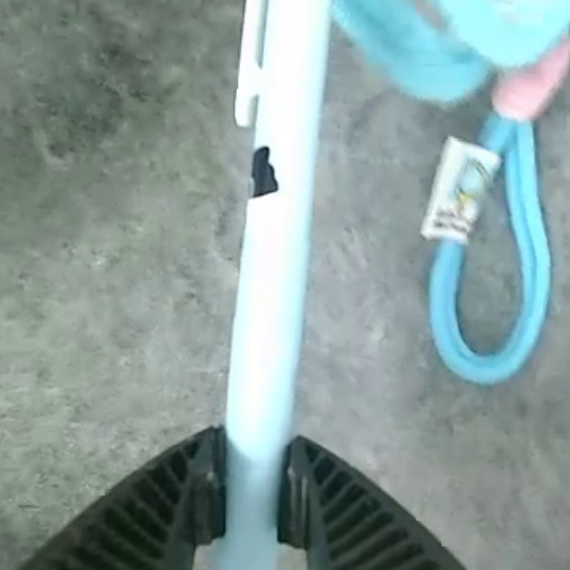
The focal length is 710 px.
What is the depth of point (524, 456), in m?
0.25
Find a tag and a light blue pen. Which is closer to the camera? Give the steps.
Tag: at (467, 167), depth ~ 23.0 cm
Light blue pen: at (286, 13), depth ~ 12.3 cm
Compare the depths: 12.3 < 23.0
Closer to the camera: light blue pen
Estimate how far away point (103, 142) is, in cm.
22.0
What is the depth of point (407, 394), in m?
0.24
